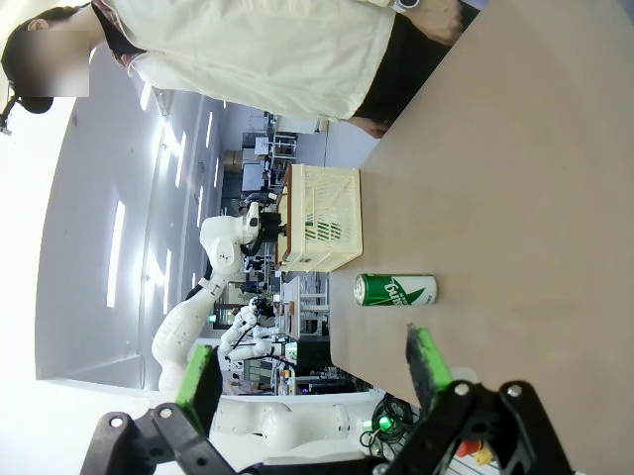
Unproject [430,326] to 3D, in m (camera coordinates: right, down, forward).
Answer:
(0.199, 0.145, 0.592)

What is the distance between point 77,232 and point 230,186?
2.735 metres

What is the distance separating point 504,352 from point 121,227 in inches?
132.15

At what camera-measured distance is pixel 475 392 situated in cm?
9.3

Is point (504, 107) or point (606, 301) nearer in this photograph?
point (606, 301)

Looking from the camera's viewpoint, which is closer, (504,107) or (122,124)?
(504,107)

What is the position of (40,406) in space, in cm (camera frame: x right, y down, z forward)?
(-152.0, 89.3, 136.2)

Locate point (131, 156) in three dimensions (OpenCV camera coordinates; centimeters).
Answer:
(-183.9, -85.7, 311.0)

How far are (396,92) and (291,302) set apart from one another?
2287 mm

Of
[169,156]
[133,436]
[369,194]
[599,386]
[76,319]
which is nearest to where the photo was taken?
[133,436]

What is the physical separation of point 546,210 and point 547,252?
0.048 meters

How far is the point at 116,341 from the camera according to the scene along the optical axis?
2.857 metres

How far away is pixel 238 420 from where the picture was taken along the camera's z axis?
942mm

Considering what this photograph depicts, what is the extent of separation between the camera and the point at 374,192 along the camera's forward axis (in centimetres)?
89.5

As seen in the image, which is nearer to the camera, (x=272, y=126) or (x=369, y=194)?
(x=369, y=194)

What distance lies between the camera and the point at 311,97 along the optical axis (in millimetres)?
710

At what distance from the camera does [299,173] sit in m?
0.960

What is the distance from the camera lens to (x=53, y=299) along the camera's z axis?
1892 millimetres

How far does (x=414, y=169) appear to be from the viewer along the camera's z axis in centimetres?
67.6

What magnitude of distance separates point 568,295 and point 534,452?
12.34 inches

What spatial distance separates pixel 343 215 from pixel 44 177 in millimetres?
2008

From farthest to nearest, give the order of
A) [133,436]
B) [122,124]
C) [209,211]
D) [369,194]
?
[209,211] → [122,124] → [369,194] → [133,436]

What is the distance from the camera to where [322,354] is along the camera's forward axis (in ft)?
8.785
